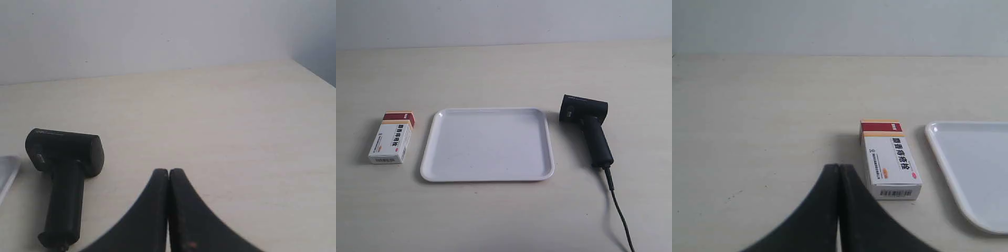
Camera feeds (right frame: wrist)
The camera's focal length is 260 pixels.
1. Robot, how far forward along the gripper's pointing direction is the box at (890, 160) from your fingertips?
About 7.4 in.
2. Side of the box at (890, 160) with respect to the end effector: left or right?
That's right.
